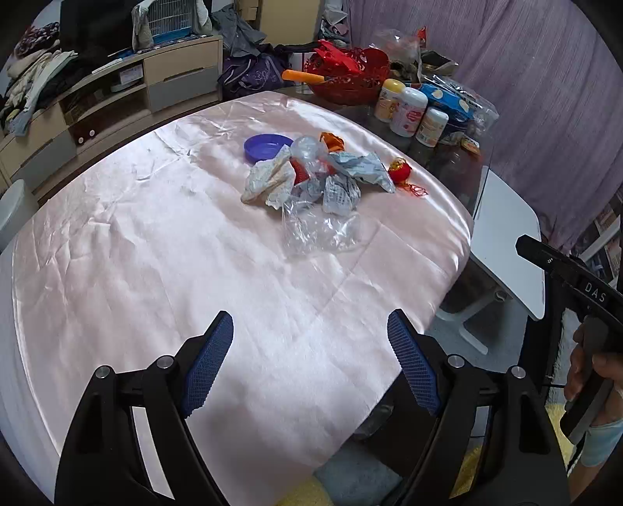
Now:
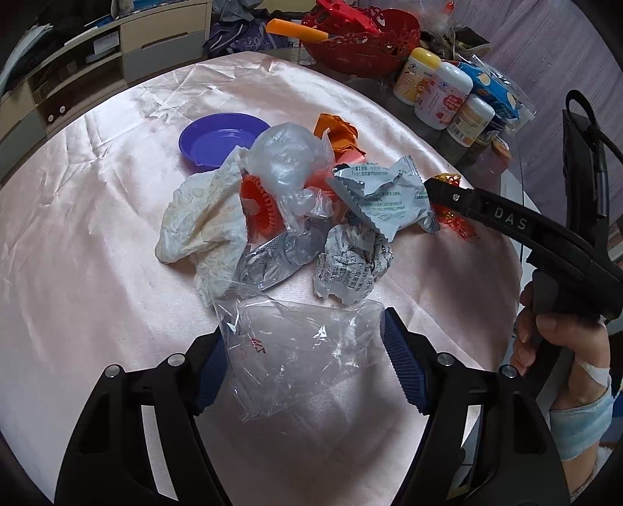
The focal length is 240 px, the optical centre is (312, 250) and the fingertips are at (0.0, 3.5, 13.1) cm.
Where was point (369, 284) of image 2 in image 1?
[348, 201]
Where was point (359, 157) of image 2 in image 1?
[342, 151]
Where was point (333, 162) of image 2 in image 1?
[327, 152]
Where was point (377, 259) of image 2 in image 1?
[350, 190]
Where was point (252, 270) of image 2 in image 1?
[294, 194]
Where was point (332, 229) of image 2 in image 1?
[327, 177]
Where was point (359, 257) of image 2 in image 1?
[340, 186]
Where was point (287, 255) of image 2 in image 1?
[309, 191]
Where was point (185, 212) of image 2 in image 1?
[263, 172]
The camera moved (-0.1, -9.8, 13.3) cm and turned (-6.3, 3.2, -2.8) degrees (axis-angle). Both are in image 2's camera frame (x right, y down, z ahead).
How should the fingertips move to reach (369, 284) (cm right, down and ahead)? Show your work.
Same point in image 1: (348, 201)
Lens distortion: small
With the camera's turn undone = (348, 201) rotated by (6.3, -3.2, 2.8) degrees = (338, 175)
Disparity in y = 175 − 284 = -109 px
Pixels from centre = 175 − 250 = -75 px
Depth = (focal length × move down − pixels from centre × move ahead) / disparity = (240 × (-9.8) − (-75) × 13.3) / (-109) = (-2352 − (-997.5)) / (-109) = -1354.5 / (-109) = 12.4 cm
Right of the camera = (x − centre x) × depth / focal length = (369 − 312) × 12.4 / 240 = 2.9 cm
Down from the camera = (y − centre y) × depth / focal length = (284 − 250) × 12.4 / 240 = 1.8 cm
From the fingertips = (right, down, depth) − fingertips = (2.9, 1.8, 12.4) − (0.0, 3.5, 13.1) = (2.9, -1.7, -0.7) cm
Between the fingers? no
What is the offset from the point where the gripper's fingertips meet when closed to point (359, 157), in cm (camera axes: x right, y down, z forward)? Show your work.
Same point in image 1: (342, 151)
Lens distortion: too large to triangulate
Depth ≈ 17.5 cm
Right of the camera ≈ 3.7 cm
Down from the camera ≈ -7.3 cm
From the fingertips = (right, down, depth) − fingertips = (3.7, -7.3, 17.5) − (0.0, 3.5, 13.1) = (3.7, -10.8, 4.4) cm
Between the fingers? no
